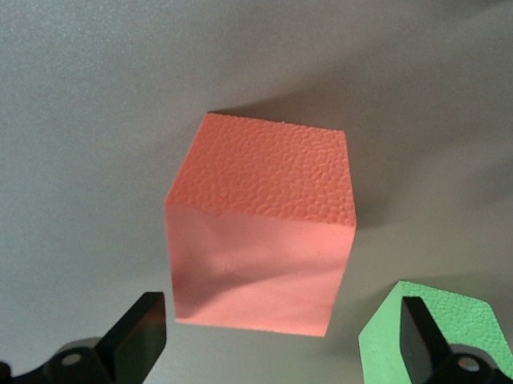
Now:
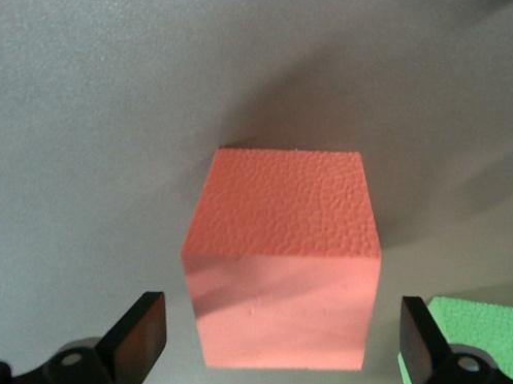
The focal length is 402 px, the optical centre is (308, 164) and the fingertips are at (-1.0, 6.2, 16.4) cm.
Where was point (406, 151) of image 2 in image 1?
[388, 134]
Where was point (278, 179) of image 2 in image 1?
[263, 146]
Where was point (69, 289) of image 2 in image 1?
[41, 241]
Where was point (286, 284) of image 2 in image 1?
[262, 244]
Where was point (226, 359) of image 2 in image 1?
[196, 316]
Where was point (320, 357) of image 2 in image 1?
[287, 320]
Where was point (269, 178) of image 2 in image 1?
[255, 145]
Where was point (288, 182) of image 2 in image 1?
[273, 150]
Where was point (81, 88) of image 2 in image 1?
[75, 36]
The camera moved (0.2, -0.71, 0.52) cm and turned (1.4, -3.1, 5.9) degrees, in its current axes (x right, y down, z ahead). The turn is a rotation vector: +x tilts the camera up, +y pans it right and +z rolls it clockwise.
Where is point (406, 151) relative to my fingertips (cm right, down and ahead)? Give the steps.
Same point in image 1: (388, 134)
Lens distortion: small
Without the rotation = (388, 134) rotated by (-1.4, 3.1, -5.9) degrees = (408, 134)
Shift in y = 134 - 151 = -17 px
Pixels from centre = 134 - 164 = -30 px
Depth = (focal length * move down - pixels from centre * move ahead) / shift = (402 * (-0.71) - (-30) * 0.52) / (-17) = (-285.42 - (-15.6)) / (-17) = -269.82 / (-17) = 15.9 cm
Right of the camera = (x - centre x) * depth / focal length = (406 - 308) * 15.9 / 402 = 3.9 cm
Down from the camera = (y - centre y) * depth / focal length = (151 - 164) * 15.9 / 402 = -0.5 cm
From the fingertips = (right, down, depth) - fingertips = (3.9, -0.5, 15.9) - (-1.0, 6.2, 16.4) = (4.9, -6.7, -0.5) cm
Between the fingers? no
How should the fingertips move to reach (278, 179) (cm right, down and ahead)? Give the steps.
Same point in image 1: (263, 146)
Lens distortion: small
Without the rotation = (263, 146) rotated by (-1.4, 3.1, -5.9) degrees = (284, 159)
Shift in y = 159 - 179 = -20 px
Pixels from centre = 159 - 164 = -5 px
Depth = (focal length * move down - pixels from centre * move ahead) / shift = (402 * (-0.71) - (-5) * 0.52) / (-20) = (-285.42 - (-2.6)) / (-20) = -282.82 / (-20) = 14.1 cm
Right of the camera = (x - centre x) * depth / focal length = (278 - 308) * 14.1 / 402 = -1.1 cm
Down from the camera = (y - centre y) * depth / focal length = (179 - 164) * 14.1 / 402 = 0.5 cm
From the fingertips = (right, down, depth) - fingertips = (-1.1, 0.5, 14.1) - (-1.0, 6.2, 16.4) = (-0.1, -5.7, -2.3) cm
Between the fingers? no
